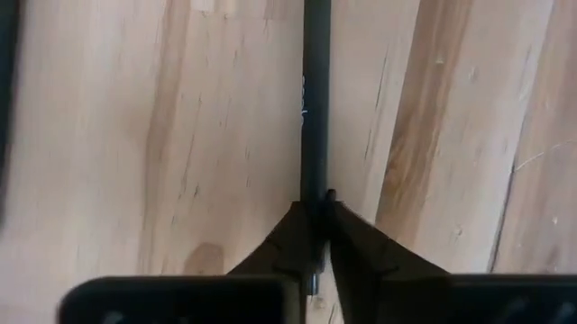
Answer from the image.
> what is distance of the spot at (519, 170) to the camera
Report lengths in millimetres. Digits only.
100
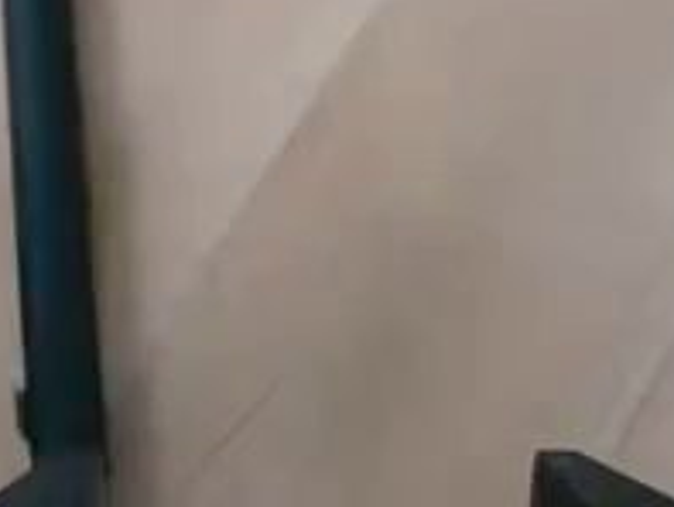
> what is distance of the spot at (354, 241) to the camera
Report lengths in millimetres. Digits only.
143
